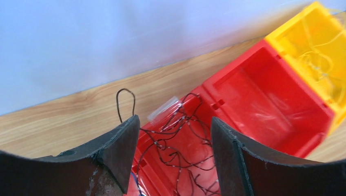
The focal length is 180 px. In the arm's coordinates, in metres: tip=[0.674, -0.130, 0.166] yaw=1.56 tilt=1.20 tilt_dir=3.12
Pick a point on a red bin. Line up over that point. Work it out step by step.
Red bin: at (152, 164)
Spot straight below the gripper: (171, 137)
Error right in the picture: about -0.025 m
Error up in the picture: about -0.040 m
Picture right, in the arm's axes = (cos(yaw), sin(yaw)) = (cos(1.56), sin(1.56)) = (0.011, 1.000)
Picture up, in the arm's axes = (-sin(yaw), cos(yaw)) = (-1.000, 0.011)
Move = error right * picture right + error up * picture up = -0.025 * (0.011, 1.000) + (-0.040) * (-1.000, 0.011) = (0.040, -0.025) m
New position = tip + move = (0.674, -0.130) + (0.040, -0.025) = (0.714, -0.155) m
Length of the move = sqrt(0.040^2 + (-0.025)^2) = 0.047 m
Lined up before the move (within 0.02 m)? 0.047 >= 0.02, so no
